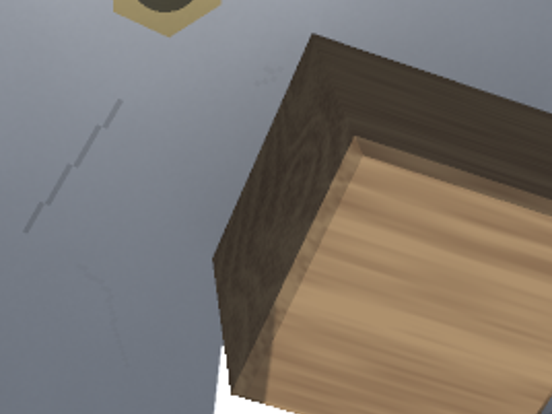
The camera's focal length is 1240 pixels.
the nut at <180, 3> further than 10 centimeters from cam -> yes
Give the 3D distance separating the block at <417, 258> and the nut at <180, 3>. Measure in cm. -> approx 4.2 centimeters
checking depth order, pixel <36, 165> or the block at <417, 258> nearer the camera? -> The block at <417, 258> is closest.
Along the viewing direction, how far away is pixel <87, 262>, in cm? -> 17.0 centimeters, roughly.
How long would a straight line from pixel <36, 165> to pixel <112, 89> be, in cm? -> I get 1.5 centimeters.
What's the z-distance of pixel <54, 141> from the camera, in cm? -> Roughly 16.1 centimeters.
